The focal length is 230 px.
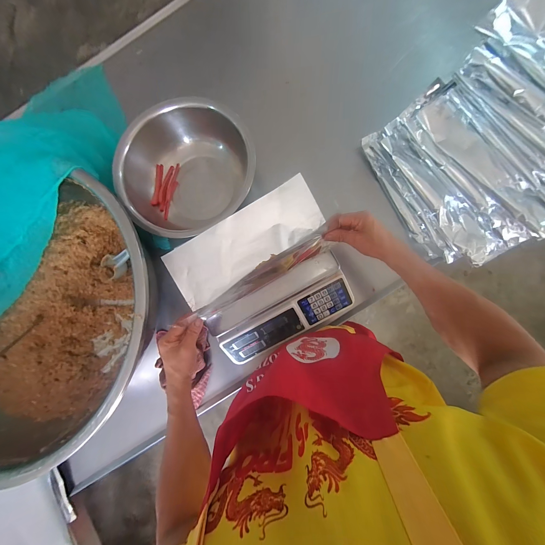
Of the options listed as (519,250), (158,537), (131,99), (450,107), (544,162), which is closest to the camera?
(158,537)

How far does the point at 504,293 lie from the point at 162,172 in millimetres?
1837

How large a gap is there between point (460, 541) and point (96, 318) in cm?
76.3

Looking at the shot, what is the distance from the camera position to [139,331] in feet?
1.40

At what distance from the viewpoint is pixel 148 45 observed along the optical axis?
2.448ft

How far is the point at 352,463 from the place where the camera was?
6.91 inches

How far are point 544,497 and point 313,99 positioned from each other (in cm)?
92.5

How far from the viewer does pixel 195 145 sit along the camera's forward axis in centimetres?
61.9

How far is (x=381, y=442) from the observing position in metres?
0.18

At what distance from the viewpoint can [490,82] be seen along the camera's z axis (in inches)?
16.79

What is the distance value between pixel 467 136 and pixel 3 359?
1.20m

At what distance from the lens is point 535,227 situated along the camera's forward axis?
1.438 ft

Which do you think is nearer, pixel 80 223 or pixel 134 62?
pixel 80 223

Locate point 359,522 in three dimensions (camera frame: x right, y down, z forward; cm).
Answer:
(5.5, 15.8, 14.5)

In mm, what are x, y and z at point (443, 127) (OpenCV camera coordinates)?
(365, -311, 491)

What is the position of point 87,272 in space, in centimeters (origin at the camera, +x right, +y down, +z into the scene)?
(-49.4, -0.1, 61.3)

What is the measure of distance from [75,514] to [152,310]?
1.828 ft

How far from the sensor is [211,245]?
51.3 centimetres

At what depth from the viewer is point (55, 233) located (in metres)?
0.59

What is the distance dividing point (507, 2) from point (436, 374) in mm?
1410

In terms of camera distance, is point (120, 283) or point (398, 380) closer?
point (398, 380)

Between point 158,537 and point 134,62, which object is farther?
point 134,62

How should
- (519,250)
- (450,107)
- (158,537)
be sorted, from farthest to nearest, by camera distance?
(519,250) → (450,107) → (158,537)
